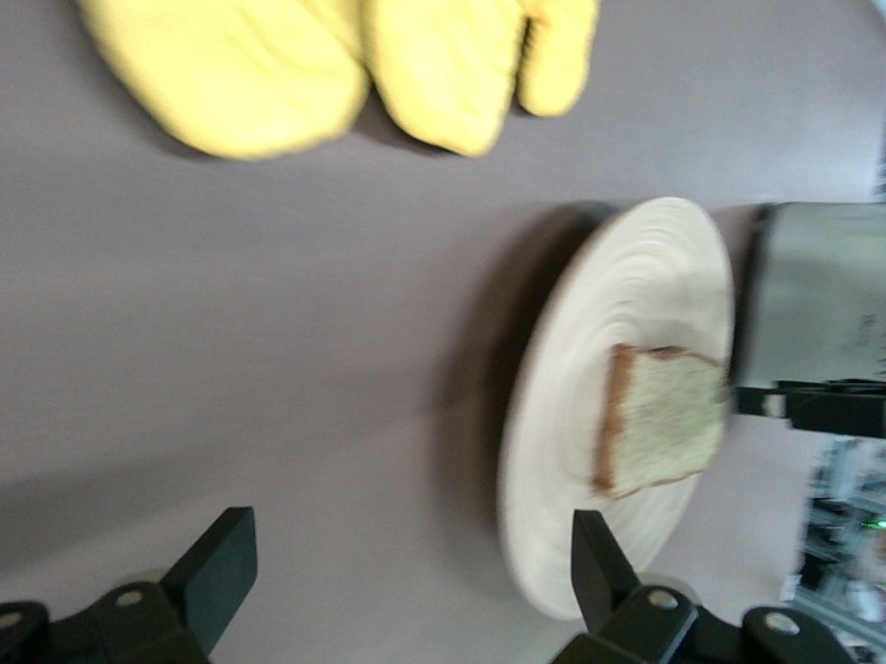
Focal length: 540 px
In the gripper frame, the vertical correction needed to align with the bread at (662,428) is 33 millimetres down.
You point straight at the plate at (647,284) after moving 153 millimetres to the right and 81 millimetres up.
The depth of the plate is 384 millimetres.
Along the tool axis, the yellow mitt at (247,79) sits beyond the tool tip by 18 millimetres.
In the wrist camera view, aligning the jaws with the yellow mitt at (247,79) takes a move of 53 millimetres to the left and 143 millimetres up.
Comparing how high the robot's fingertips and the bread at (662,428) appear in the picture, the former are lower.
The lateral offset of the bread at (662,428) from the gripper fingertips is 181 millimetres to the right.
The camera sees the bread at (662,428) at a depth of 426 millimetres.
